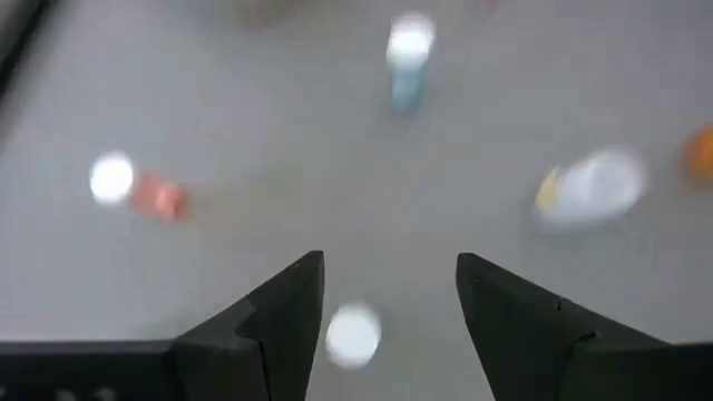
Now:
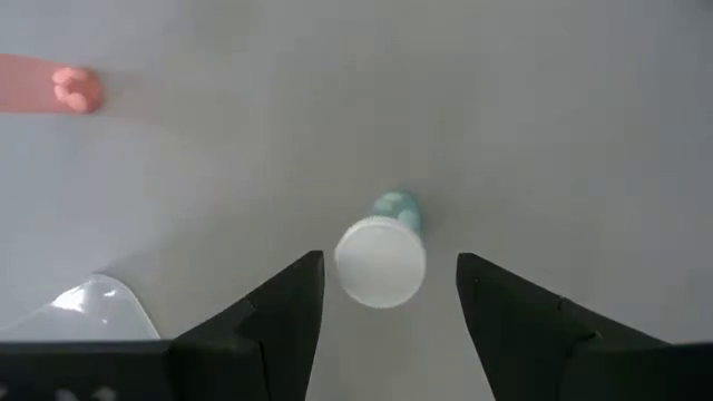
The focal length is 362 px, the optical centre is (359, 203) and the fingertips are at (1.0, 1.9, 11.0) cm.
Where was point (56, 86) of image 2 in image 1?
[158, 195]
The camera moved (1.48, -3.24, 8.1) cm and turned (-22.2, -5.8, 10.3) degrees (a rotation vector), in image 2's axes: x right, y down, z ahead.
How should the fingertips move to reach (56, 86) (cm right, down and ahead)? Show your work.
Same point in image 1: (158, 195)
Lens distortion: small
Corrected for the turn = (158, 195) rotated by (22.2, 5.8, -10.3) degrees = (181, 86)
Parallax in x = 181 - 56 = 125 px
Pixels from centre = 181 - 359 = -178 px
Depth = (focal length × move right - pixels from centre × move ahead) / parallax = (362 × 1.48 - (-178) × 8.1) / 125 = (535.76 - (-1441.8)) / 125 = 1977.56 / 125 = 15.8 cm
Right of the camera ≈ -13.4 cm
Down from the camera ≈ -5.2 cm
Offset = (right, down, depth) - fingertips = (-13.4, -5.2, 15.8) - (1.0, 1.9, 11.0) = (-14.4, -7.1, 4.8) cm
Between the fingers? no
